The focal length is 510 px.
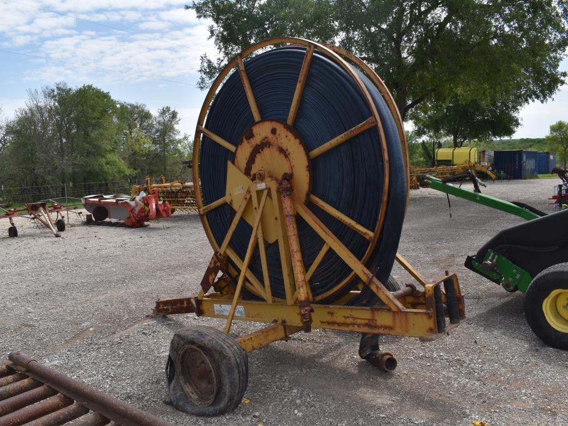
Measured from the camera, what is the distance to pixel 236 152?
4.87 metres

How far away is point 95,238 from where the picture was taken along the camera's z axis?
14.0 meters

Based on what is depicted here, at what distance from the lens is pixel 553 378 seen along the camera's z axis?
13.3 feet

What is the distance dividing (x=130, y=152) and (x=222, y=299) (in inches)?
1923

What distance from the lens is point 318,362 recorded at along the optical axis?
4643mm

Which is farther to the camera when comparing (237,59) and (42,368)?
(237,59)

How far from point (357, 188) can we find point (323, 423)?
5.83 ft

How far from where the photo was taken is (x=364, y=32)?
64.9 feet

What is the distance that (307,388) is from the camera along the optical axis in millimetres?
4103

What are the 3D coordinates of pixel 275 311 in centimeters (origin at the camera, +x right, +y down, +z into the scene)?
(-8, 85, 438)

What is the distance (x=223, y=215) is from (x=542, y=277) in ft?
10.2

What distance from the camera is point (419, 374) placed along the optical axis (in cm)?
429

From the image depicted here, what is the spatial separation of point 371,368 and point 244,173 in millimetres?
2094

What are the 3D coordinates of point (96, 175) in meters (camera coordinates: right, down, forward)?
(-15.49, -3.12, 41.81)

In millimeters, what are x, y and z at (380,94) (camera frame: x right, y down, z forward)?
(802, -992, 4237)

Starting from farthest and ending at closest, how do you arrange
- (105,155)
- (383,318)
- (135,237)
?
(105,155) > (135,237) > (383,318)

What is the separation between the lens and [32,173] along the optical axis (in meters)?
38.7

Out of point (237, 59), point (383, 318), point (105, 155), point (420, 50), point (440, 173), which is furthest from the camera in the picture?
point (105, 155)

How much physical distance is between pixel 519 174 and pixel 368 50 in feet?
83.8

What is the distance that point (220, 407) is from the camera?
3.68 m

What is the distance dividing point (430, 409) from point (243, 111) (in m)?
3.08

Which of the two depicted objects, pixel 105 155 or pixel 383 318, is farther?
pixel 105 155

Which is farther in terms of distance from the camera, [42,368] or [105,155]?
[105,155]
